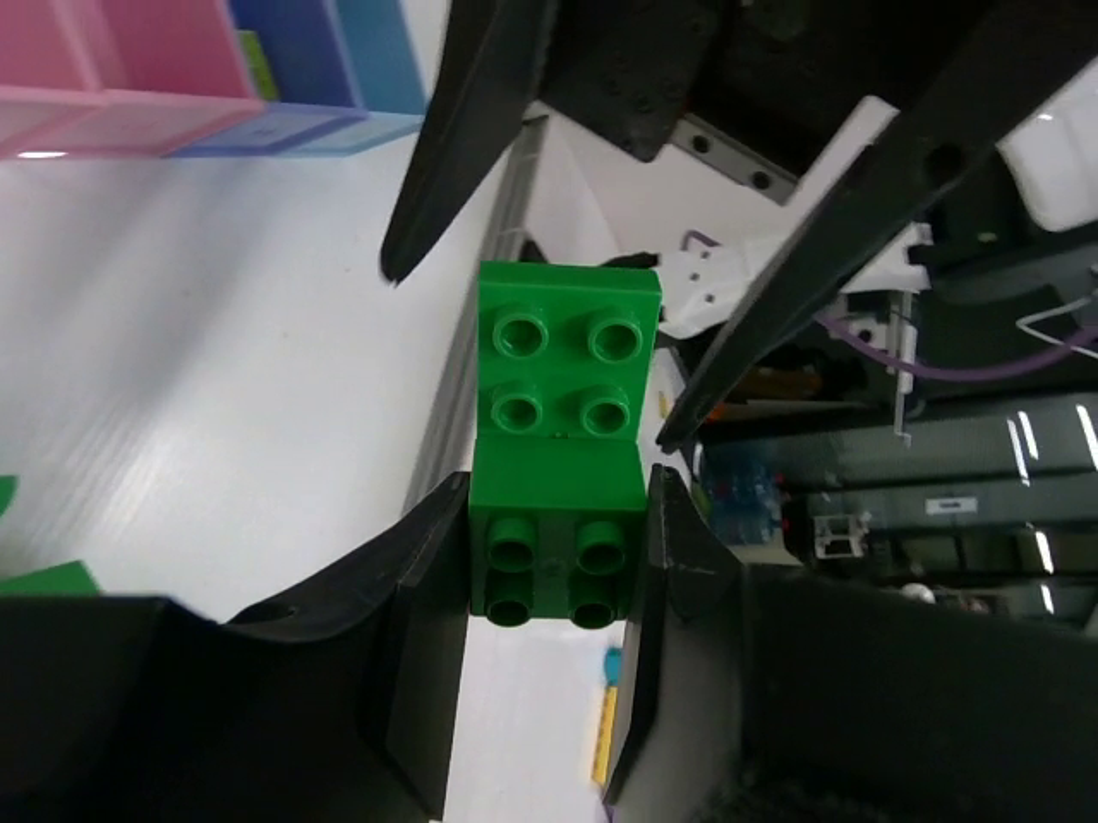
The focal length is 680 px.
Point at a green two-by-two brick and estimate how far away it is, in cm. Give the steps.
Location: (567, 335)
Edges: (554, 617), (570, 267)
Span in pixels = sqrt((570 - 554)^2 + (617 - 267)^2) = 350 px
Real span ≈ 6.6 cm
Depth = focal length * real span / span in pixels = 680 * 6.6 / 350 = 12.8 cm
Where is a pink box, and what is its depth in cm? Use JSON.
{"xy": [168, 60], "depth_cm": 30.0}
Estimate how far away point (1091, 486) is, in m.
4.049
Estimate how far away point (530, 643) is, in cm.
59.1
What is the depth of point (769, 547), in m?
4.114
